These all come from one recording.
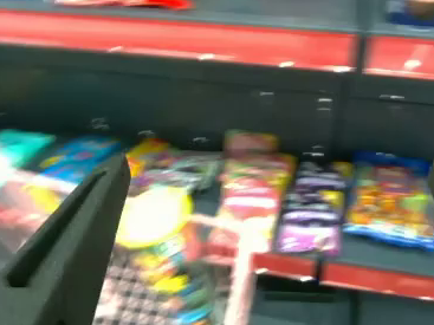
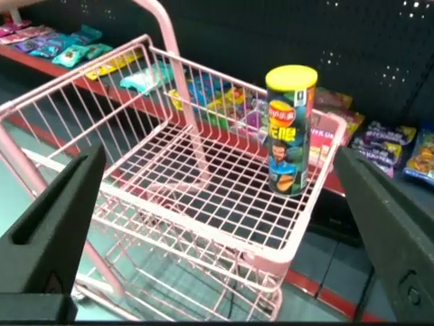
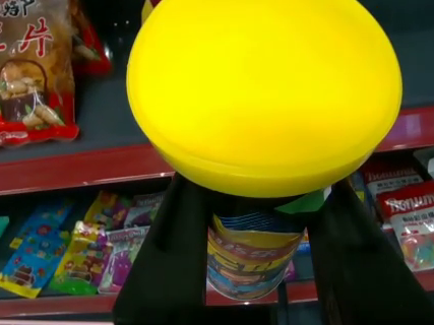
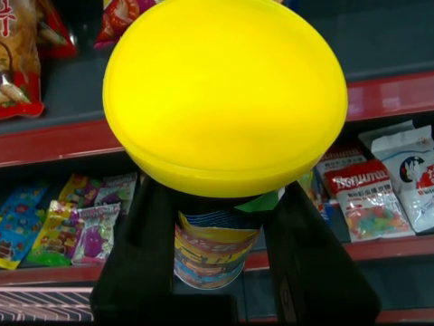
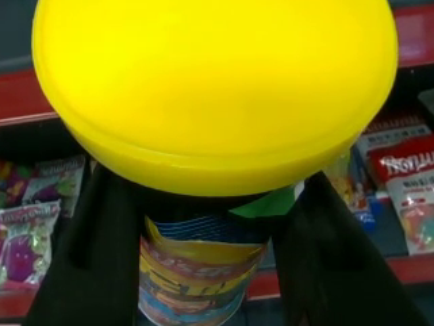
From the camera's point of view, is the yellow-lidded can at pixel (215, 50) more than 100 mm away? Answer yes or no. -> no
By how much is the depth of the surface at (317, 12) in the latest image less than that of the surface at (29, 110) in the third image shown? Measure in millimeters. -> 311 mm
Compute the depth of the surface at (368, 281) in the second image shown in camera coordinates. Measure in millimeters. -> approximately 925 mm
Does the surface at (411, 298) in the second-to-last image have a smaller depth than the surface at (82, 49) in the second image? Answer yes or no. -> yes
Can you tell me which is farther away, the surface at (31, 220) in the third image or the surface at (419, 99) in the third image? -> the surface at (31, 220) in the third image
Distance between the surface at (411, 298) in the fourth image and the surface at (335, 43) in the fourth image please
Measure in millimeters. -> approximately 912 mm
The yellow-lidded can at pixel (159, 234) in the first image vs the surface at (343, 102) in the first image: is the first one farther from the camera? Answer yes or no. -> no
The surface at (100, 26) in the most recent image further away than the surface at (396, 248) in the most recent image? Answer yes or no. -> no
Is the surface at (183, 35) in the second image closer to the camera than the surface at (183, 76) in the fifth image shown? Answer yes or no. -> no
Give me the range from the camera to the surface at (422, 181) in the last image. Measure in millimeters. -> approximately 657 mm
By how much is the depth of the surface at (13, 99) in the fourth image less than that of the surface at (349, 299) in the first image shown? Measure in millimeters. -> 674 mm
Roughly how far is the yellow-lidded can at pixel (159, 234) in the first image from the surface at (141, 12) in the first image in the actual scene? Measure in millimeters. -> approximately 284 mm
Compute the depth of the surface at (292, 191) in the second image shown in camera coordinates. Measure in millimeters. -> approximately 503 mm
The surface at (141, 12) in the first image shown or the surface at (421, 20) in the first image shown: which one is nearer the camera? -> the surface at (421, 20) in the first image shown
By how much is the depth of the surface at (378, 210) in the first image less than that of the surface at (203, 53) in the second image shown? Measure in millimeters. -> 344 mm
